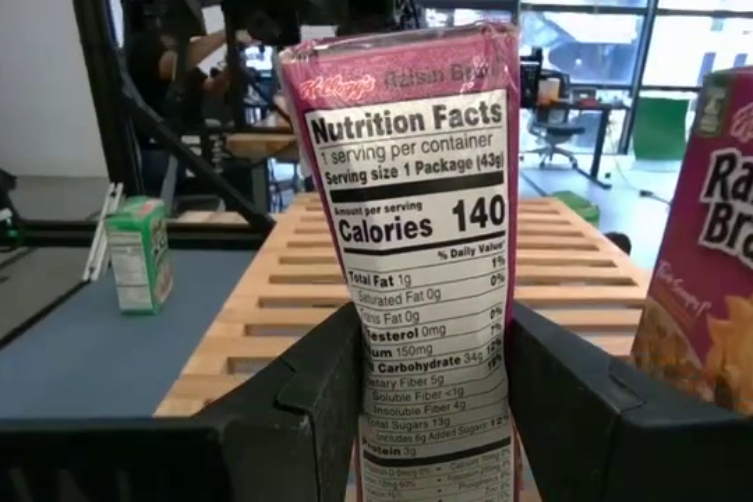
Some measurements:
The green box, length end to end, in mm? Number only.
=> 139
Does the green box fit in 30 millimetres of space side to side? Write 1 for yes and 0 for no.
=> 0
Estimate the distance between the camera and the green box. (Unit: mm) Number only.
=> 496
